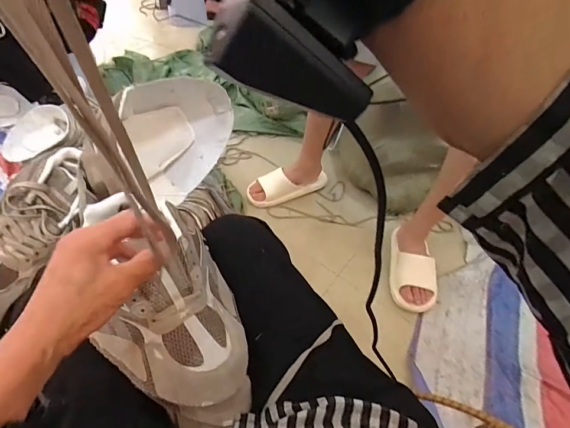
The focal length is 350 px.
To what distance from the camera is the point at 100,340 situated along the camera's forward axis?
35.7 cm

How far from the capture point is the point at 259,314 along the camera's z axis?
16.66 inches

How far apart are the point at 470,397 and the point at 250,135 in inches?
43.04

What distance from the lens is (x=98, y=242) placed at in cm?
25.8

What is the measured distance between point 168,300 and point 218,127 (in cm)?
33.7

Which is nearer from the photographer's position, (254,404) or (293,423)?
(293,423)

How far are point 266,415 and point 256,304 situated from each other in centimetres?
11.8

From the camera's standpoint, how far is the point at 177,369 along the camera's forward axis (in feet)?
1.075

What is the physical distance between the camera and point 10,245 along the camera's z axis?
41.9cm

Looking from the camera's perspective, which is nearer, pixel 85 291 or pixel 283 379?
pixel 85 291

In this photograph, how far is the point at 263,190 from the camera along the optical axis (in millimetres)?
1135

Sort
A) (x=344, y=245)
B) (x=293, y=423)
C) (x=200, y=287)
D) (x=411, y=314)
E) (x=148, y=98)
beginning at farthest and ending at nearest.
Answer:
(x=344, y=245) → (x=411, y=314) → (x=148, y=98) → (x=200, y=287) → (x=293, y=423)

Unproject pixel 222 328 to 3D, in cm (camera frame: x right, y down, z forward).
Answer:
(-6.7, 12.2, 36.6)

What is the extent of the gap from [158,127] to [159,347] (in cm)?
33.2

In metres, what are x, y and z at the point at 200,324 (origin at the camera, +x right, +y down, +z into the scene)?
(-0.087, 0.113, 0.352)

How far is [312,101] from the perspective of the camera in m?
0.152

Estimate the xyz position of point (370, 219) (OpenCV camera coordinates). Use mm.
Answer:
(257, 15, 1081)

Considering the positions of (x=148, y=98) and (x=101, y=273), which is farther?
(x=148, y=98)

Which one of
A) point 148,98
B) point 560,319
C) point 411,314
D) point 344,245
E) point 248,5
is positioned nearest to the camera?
point 248,5

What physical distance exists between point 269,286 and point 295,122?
3.493 feet

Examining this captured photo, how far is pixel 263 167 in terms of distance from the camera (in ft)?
4.266

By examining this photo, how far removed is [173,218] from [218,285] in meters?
0.095

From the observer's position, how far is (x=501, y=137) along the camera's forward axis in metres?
0.156
